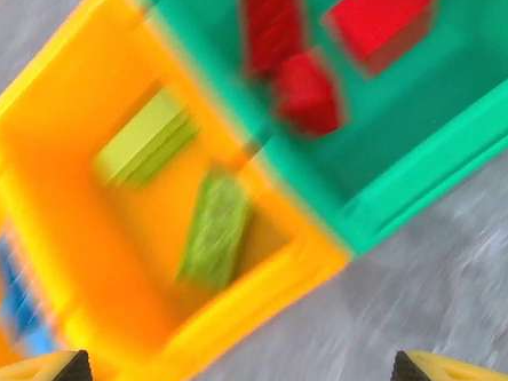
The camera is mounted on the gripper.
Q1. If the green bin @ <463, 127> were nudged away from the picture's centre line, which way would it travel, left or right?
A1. right

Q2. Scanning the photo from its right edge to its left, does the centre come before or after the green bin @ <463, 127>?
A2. after

